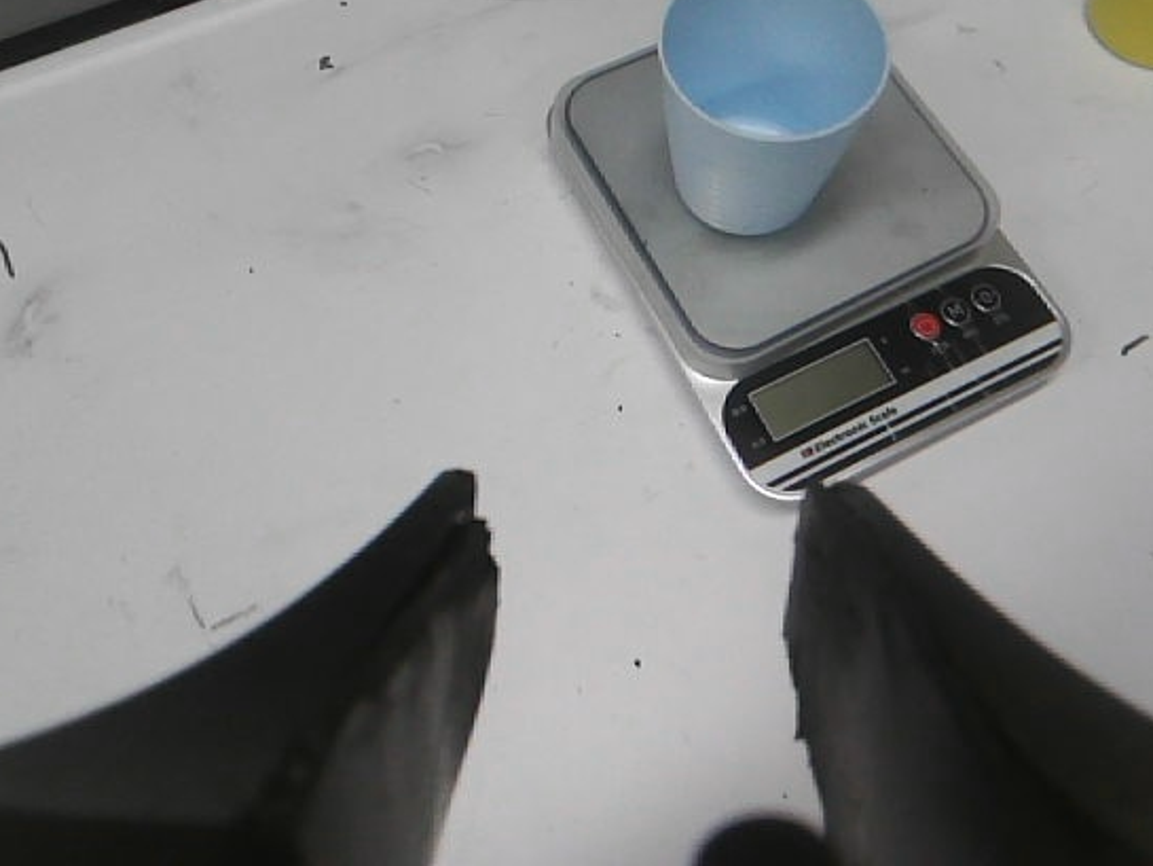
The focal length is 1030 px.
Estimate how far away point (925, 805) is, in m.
0.08
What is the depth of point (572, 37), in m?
0.49
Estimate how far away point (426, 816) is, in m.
0.10
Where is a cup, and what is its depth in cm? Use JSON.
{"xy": [773, 49], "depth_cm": 38.2}
